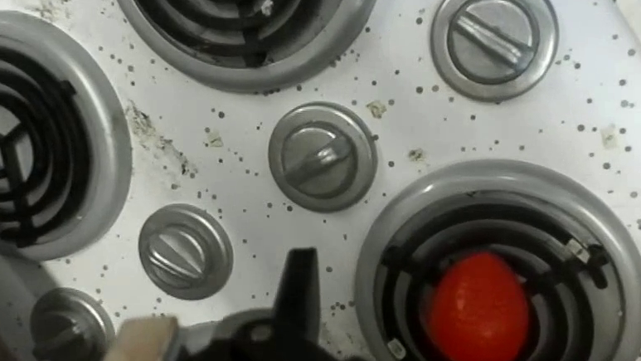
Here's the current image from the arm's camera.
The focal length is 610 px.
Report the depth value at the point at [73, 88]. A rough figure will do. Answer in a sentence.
From the lens, the point at [73, 88] is about 33 centimeters away.
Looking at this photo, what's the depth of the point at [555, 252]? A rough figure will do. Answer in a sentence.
The point at [555, 252] sits 26 centimeters from the camera.
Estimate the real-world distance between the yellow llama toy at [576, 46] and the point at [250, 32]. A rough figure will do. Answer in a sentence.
There isn't a yellow llama toy in this view.
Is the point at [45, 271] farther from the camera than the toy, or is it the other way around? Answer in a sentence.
From the camera's viewpoint, the farther of the point at [45, 271] and the toy is the point at [45, 271].
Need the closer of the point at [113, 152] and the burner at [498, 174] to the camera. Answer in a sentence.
Depth-wise, of the point at [113, 152] and the burner at [498, 174], the nearer is the burner at [498, 174].
